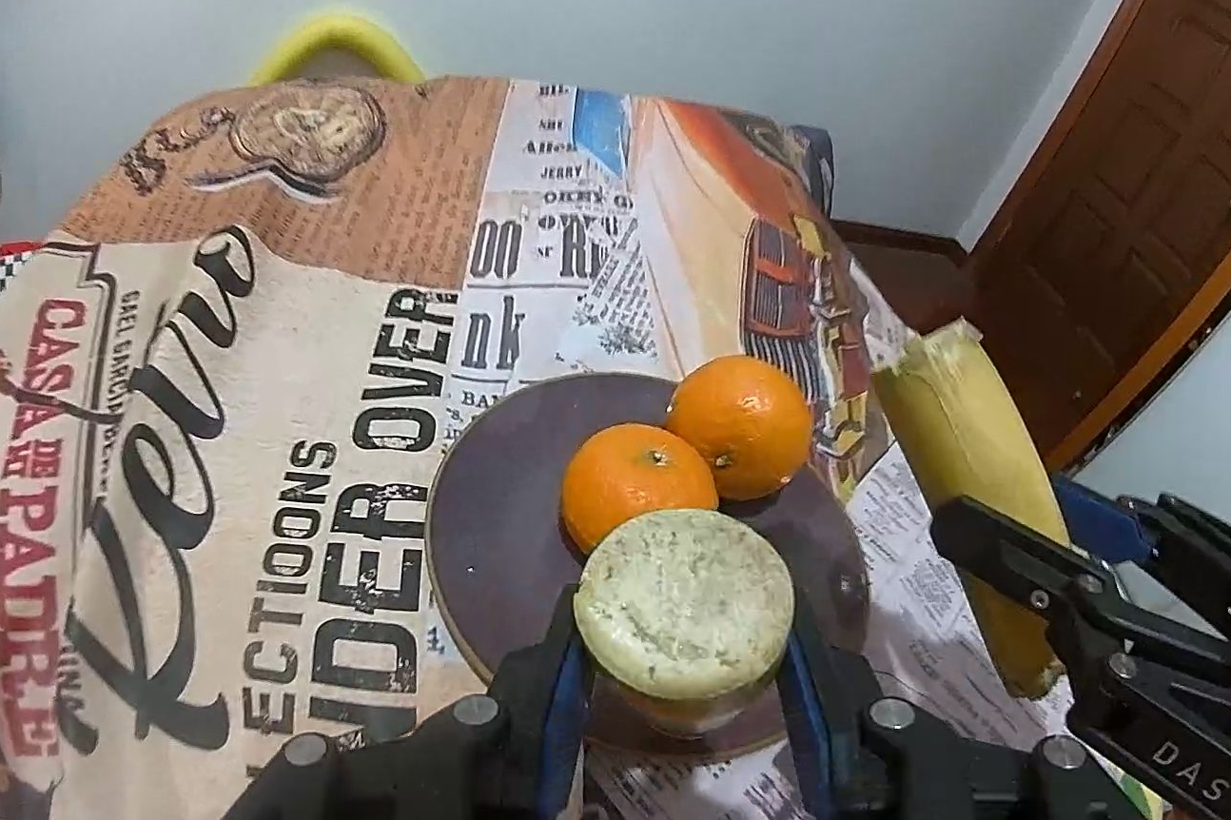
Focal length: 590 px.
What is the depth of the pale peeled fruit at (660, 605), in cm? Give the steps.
True size ≈ 4.0 cm
Endpoints: (574, 605), (792, 605)
Apparent size = 792 - 574 = 218 px
Distance from the camera = focal length × true size / apparent size = 590 × 4.0 / 218 = 10.8 cm
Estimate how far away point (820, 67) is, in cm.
123.9
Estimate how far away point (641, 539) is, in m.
0.11
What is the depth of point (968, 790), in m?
0.06
